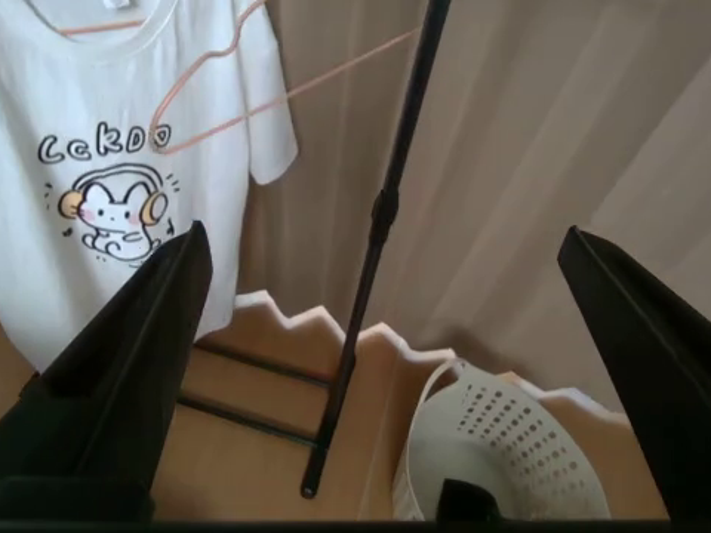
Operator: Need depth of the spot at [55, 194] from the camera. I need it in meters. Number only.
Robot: 0.590
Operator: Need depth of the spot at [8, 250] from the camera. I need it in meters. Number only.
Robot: 0.572
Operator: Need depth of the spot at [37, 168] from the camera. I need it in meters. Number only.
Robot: 0.550
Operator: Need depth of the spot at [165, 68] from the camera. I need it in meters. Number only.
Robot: 0.588
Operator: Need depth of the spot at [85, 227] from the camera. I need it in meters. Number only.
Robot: 0.648
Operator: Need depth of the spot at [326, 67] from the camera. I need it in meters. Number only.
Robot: 0.788
